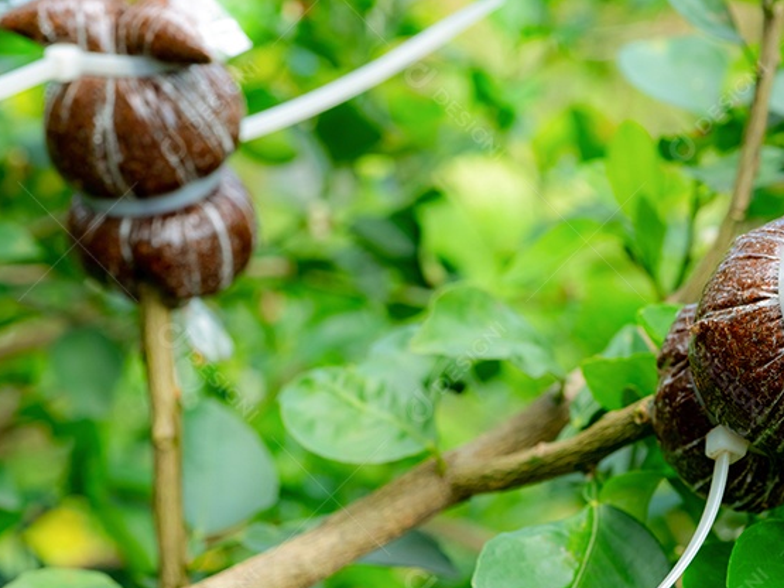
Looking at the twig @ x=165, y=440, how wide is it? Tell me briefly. About 0.9 centimeters.
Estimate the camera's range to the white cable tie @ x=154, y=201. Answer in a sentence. I'd say 52.5 centimeters.
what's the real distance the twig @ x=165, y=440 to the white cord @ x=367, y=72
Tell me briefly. approx 14.0 centimeters
